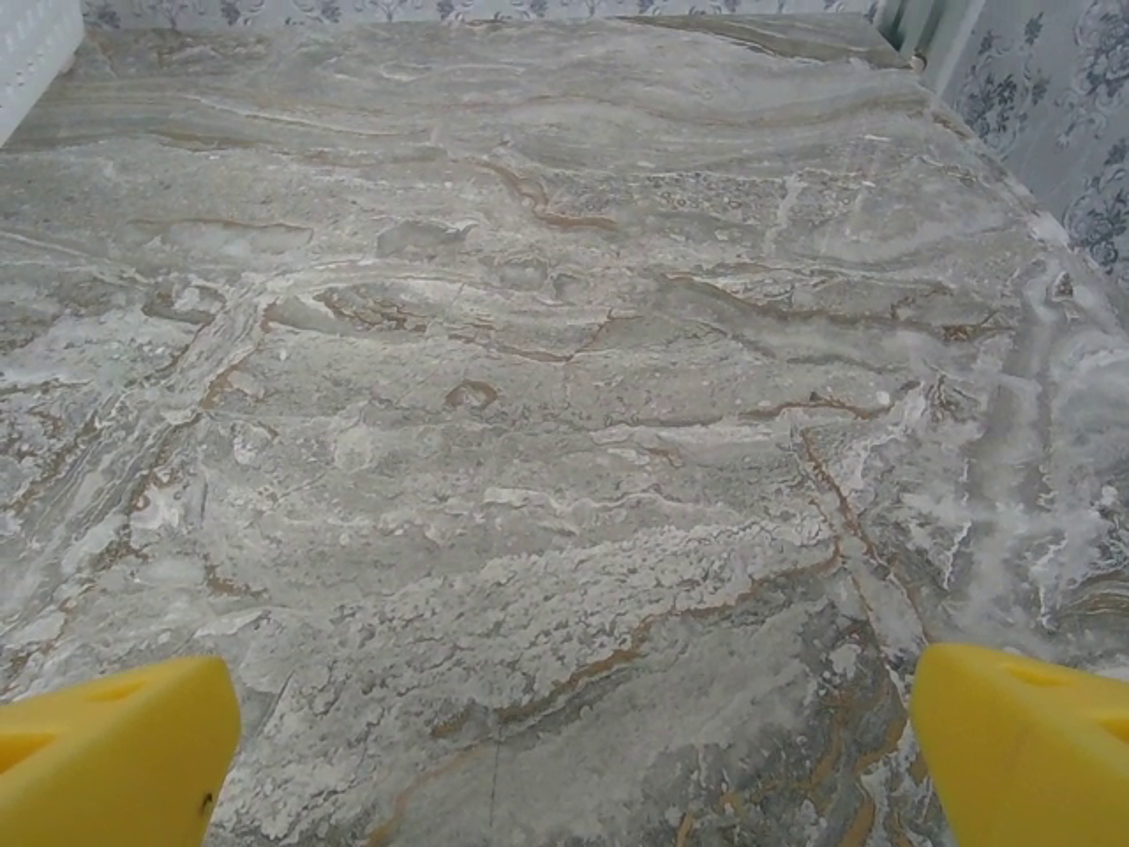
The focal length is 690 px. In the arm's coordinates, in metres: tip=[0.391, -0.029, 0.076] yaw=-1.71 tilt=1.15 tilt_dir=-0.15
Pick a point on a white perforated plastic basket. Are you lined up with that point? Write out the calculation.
White perforated plastic basket: at (41, 30)
Going straight down, the gripper lands at: (566, 792)
Error right in the picture: about -0.220 m
Error up in the picture: about 0.280 m
Picture right, in the arm's axes = (cos(yaw), sin(yaw)) = (cos(-1.71), sin(-1.71)) = (-0.139, -0.990)
Picture up, in the arm's axes = (-sin(yaw), cos(yaw)) = (0.990, -0.139)
Move = error right * picture right + error up * picture up = -0.220 * (-0.139, -0.990) + 0.280 * (0.990, -0.139) = (0.308, 0.179) m
Goal = tip + move = (0.391, -0.029) + (0.308, 0.179) = (0.699, 0.150) m
Length of the move = sqrt(0.308^2 + 0.179^2) = 0.356 m
Lined up (within 0.02 m)? 0.356 >= 0.02, so no
